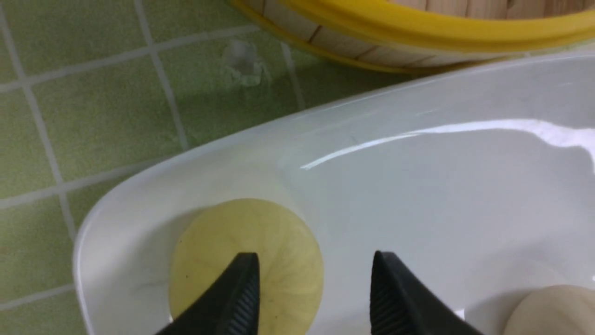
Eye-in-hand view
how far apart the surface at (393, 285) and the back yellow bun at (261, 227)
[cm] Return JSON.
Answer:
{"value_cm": 5.5}
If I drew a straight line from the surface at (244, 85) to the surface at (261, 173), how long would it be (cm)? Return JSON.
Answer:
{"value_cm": 3.5}
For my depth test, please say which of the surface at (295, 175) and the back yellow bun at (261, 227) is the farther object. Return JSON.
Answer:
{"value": "surface at (295, 175)"}
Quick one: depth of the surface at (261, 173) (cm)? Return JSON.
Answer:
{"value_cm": 15.8}
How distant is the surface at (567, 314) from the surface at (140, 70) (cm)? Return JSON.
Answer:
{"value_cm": 18.8}
